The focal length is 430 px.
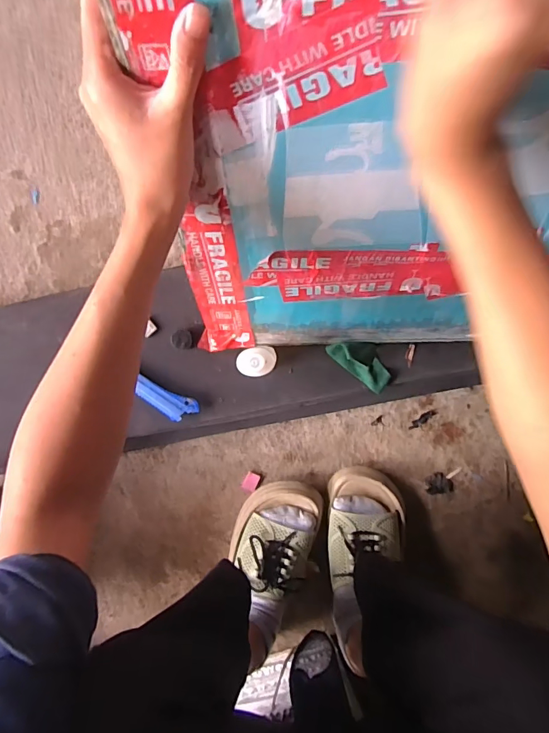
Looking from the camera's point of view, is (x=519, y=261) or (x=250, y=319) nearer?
(x=519, y=261)

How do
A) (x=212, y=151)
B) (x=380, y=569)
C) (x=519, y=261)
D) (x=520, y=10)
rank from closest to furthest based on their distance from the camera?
(x=520, y=10), (x=519, y=261), (x=212, y=151), (x=380, y=569)

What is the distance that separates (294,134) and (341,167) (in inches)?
1.65

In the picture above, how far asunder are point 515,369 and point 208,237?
24.1 cm

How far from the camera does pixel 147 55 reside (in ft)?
0.750

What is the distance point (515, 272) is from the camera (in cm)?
24.0

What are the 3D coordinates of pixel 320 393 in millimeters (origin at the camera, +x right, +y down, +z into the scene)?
(56, 33, 533)

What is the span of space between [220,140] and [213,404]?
1.047 ft

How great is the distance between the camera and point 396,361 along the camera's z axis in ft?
1.726

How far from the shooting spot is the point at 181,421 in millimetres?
526

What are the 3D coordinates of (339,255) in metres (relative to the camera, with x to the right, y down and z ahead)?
(0.056, -0.095, 0.375)

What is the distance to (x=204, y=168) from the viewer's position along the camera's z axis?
0.292m

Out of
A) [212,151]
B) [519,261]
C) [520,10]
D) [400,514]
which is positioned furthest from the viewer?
[400,514]

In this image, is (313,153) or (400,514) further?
(400,514)

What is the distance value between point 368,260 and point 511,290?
153mm

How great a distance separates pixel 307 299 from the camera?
1.399 ft

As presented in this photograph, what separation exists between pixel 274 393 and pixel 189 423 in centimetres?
11.0

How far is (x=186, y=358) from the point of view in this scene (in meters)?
0.518

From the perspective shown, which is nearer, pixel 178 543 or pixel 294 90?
pixel 294 90

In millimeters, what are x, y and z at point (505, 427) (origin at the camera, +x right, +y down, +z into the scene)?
(144, 38, 270)

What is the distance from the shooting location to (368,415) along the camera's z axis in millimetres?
588

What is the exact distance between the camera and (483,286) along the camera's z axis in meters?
0.247

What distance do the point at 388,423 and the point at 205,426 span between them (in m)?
0.244
